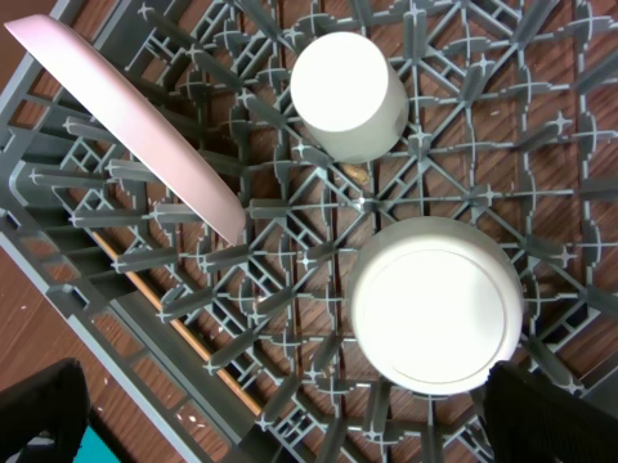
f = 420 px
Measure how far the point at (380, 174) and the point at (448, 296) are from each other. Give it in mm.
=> Approximately 126 mm.
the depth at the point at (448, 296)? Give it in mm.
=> Approximately 250 mm.
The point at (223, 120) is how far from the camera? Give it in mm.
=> Approximately 376 mm.
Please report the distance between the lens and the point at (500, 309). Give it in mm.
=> Approximately 244 mm.
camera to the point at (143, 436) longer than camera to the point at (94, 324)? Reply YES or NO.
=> YES.
